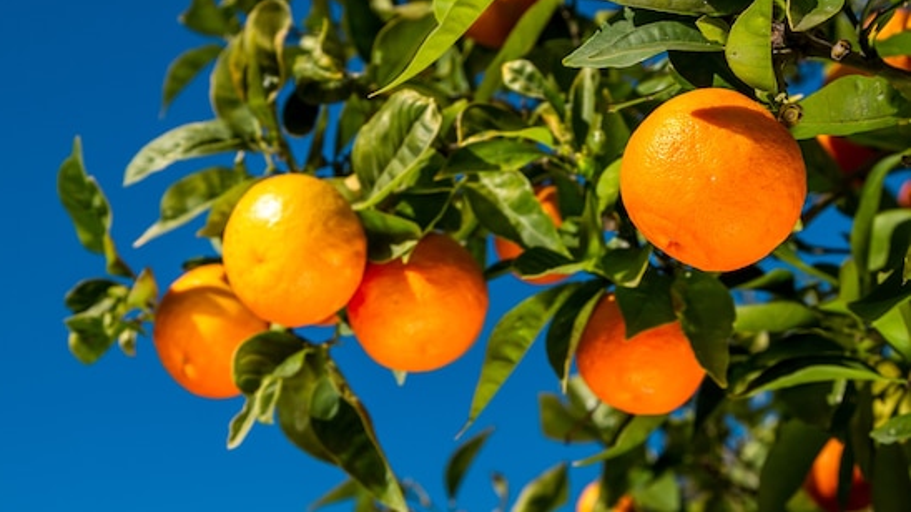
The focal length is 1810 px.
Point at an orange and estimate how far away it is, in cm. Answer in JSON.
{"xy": [714, 180], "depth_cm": 73.0}
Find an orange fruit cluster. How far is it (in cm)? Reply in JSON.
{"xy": [316, 286], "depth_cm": 87.9}
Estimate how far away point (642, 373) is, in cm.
89.0
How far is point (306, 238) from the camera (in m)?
0.871
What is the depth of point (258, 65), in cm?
100.1
